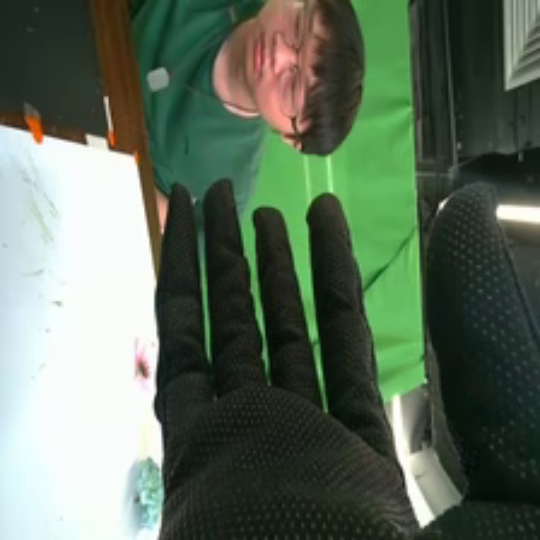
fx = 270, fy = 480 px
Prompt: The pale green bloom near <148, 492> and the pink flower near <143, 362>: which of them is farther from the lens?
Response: The pink flower

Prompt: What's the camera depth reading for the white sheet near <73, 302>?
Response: 10.1 inches

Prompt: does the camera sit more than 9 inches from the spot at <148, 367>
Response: Yes

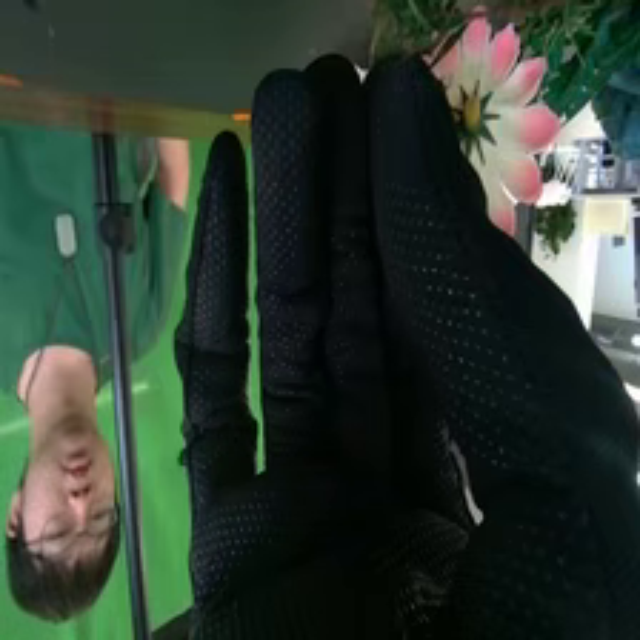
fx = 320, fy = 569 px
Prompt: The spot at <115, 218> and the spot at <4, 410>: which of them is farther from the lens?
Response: The spot at <4, 410>

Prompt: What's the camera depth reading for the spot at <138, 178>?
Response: 29.4 inches

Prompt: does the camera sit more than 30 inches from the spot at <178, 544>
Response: Yes

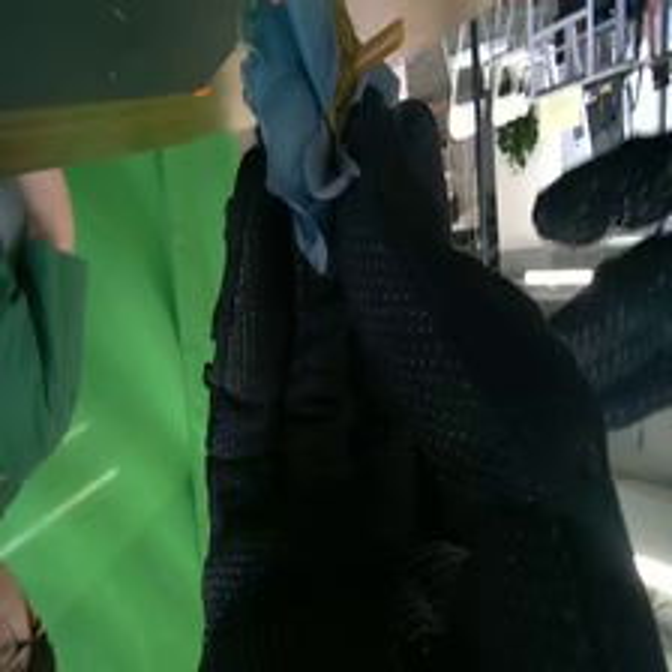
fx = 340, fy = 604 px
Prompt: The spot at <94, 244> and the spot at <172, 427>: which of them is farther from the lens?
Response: The spot at <172, 427>

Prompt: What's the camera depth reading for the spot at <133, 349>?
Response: 44.0 inches

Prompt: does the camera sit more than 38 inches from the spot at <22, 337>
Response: No

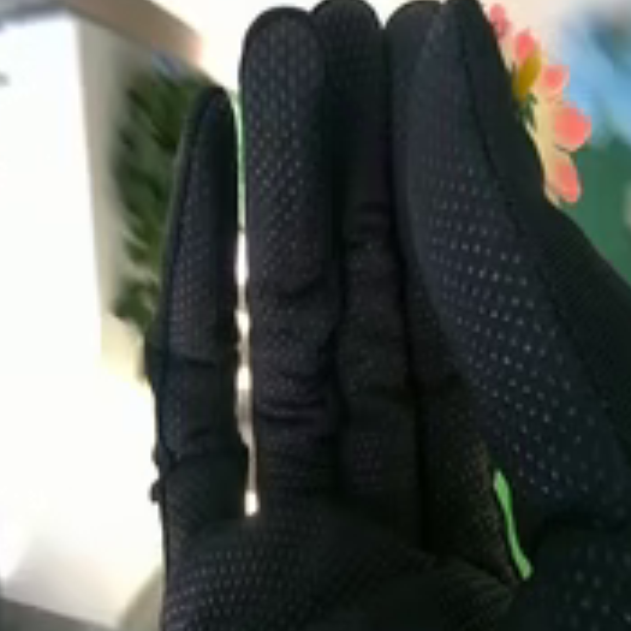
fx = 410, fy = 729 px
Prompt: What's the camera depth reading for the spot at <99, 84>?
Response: 106.2 inches

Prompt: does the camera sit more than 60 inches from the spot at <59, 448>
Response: Yes

